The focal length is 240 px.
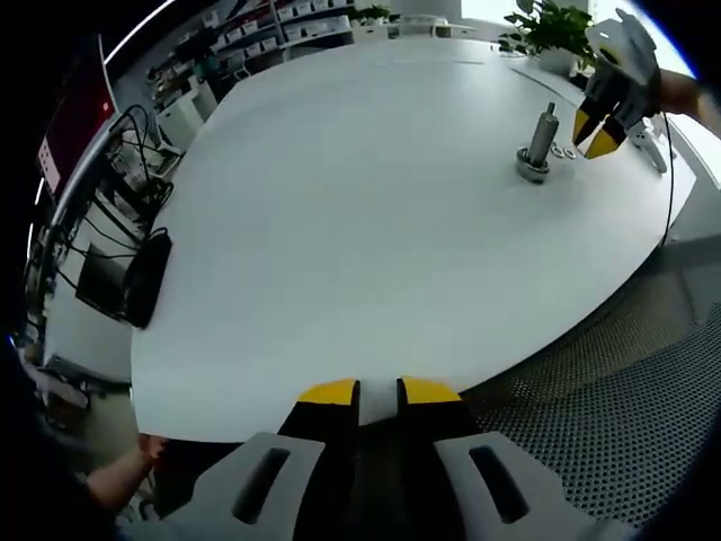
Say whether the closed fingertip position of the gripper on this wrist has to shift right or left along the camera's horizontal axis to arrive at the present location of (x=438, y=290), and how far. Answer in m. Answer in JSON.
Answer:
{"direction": "right", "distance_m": 0.044}

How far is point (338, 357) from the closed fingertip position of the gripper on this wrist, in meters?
0.021

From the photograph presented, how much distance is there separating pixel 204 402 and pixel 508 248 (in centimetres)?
25.6

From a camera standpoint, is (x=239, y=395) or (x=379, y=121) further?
(x=379, y=121)

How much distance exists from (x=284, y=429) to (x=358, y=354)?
2.78 inches

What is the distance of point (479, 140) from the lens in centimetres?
21.3

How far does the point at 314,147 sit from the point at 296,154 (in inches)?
0.88

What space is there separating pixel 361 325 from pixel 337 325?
0.015m

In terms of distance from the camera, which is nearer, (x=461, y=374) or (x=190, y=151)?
(x=461, y=374)

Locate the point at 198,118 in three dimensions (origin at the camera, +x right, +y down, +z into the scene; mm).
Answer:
(-2206, -1971, 1913)

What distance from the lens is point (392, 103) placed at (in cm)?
27.3

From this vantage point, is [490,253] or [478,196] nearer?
[490,253]

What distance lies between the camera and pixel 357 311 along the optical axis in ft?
0.481

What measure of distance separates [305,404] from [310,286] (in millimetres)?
87

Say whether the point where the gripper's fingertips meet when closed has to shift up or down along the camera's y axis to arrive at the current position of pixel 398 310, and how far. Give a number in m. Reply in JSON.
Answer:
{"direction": "up", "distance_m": 0.028}

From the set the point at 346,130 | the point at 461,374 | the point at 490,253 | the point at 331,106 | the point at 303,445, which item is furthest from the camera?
the point at 331,106

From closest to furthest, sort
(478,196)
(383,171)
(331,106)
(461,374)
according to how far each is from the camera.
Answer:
(461,374) < (478,196) < (383,171) < (331,106)

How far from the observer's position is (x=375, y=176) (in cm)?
19.9

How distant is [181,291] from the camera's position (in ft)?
0.577

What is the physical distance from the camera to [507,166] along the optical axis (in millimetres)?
190

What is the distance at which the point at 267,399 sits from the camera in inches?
5.02

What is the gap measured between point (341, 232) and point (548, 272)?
157 mm

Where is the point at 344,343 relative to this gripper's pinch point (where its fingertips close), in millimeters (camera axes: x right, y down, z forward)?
(-15, -9, 15)

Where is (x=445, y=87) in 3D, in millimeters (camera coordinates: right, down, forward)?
(122, -313, 294)

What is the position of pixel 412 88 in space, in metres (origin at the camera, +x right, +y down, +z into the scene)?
(0.065, -0.302, 0.297)

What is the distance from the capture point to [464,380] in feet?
0.392

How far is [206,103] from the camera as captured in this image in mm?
2055
